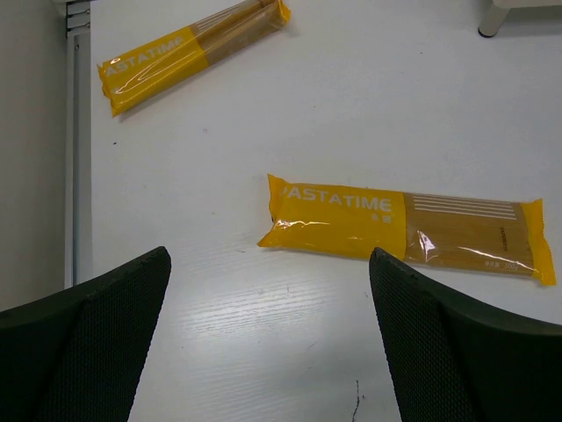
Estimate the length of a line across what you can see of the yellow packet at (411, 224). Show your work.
Physical span ≈ 29.6 cm
Edge pixels: (269, 205), (546, 242)
Span in pixels = √((546 - 269)² + (242 - 205)²) = 279 px
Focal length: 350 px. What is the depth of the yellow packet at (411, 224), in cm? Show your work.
Depth = focal length · physical span / span in pixels = 350 · 29.6 / 279 = 37.1 cm
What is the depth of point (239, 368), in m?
0.354
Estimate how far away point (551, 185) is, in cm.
39.7
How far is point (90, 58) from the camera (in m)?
0.505
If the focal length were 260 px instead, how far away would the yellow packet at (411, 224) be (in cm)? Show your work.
Depth = focal length · physical span / span in pixels = 260 · 29.6 / 279 = 27.6 cm
